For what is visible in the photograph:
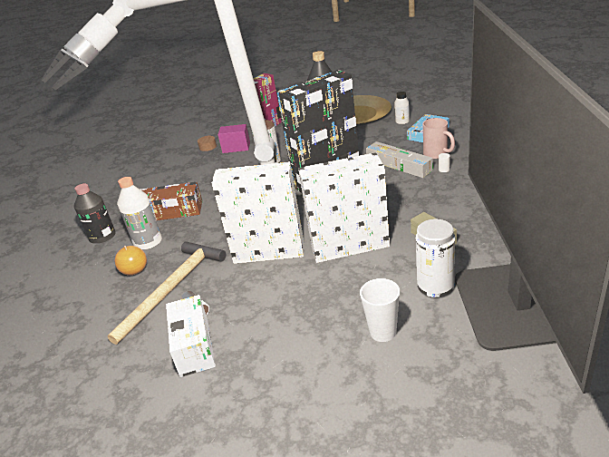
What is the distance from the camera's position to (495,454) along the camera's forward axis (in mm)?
821

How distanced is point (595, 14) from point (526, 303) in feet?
6.539

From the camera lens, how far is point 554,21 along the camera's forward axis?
2421 millimetres

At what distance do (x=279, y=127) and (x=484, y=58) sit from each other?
960 mm

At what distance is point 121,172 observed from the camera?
175.7 cm

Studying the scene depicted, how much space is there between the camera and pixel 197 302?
3.609ft

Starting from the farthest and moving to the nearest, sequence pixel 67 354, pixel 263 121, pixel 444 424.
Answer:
pixel 263 121
pixel 67 354
pixel 444 424

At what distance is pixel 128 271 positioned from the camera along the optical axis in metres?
1.288

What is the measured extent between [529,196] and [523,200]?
0.033m

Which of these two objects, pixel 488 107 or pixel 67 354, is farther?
pixel 67 354

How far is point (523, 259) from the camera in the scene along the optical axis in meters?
0.930

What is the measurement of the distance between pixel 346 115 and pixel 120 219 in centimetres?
66.0

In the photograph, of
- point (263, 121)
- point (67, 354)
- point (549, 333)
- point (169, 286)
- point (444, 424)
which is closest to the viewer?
point (444, 424)

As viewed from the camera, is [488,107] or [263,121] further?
[263,121]

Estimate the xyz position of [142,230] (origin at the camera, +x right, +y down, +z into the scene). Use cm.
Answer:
(-38.4, 0.5, 136.9)

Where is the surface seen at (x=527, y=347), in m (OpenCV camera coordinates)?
(0.397, 0.212, 0.974)

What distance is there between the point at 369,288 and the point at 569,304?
0.370m

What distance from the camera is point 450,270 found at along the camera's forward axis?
1.076 meters

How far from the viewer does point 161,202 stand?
1.469 metres

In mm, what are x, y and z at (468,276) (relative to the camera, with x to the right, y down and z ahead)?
(336, 98, 1135)

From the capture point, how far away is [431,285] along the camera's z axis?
3.574 ft

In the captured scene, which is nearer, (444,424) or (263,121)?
(444,424)

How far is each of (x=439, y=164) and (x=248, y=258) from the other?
58.4cm
